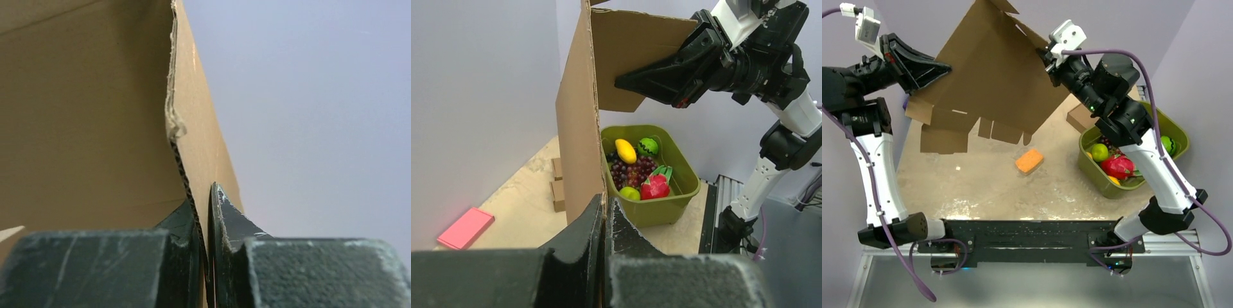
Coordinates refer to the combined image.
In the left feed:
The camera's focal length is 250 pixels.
From the viewpoint of this photo, the spot at (356, 212) is 0.56 m away.
The distance between the lens and the spot at (332, 11) is 0.47 m.
In this image, the depth of the spot at (196, 218) is roughly 0.09 m.
Measured point to point, the spot at (196, 218) and the spot at (294, 13) are 0.56 m apart.
Relative to the camera, the spot at (283, 33) sits at a depth of 0.53 m.
Compared with the spot at (294, 13), the spot at (247, 73) is farther from the lens by 0.10 m.
